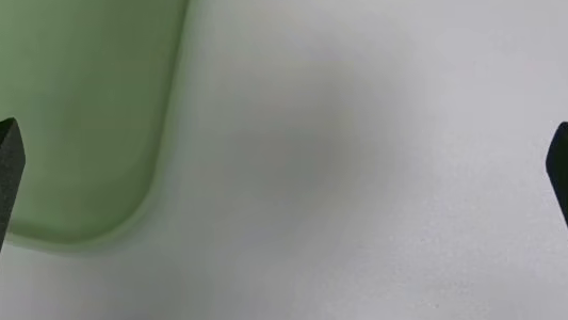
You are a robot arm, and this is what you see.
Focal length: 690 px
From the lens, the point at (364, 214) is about 25.1 cm away.
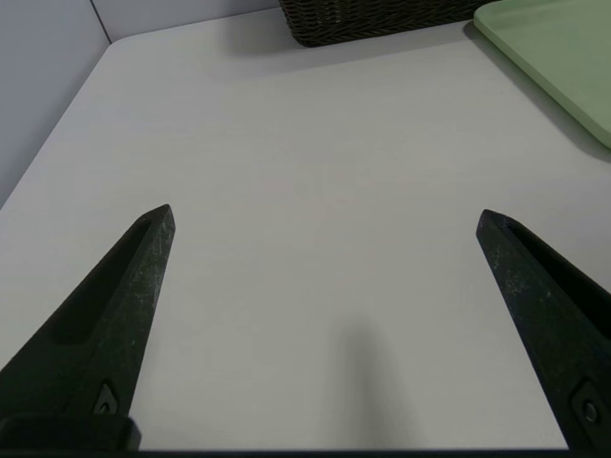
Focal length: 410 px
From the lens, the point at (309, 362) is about 18.7 cm away.
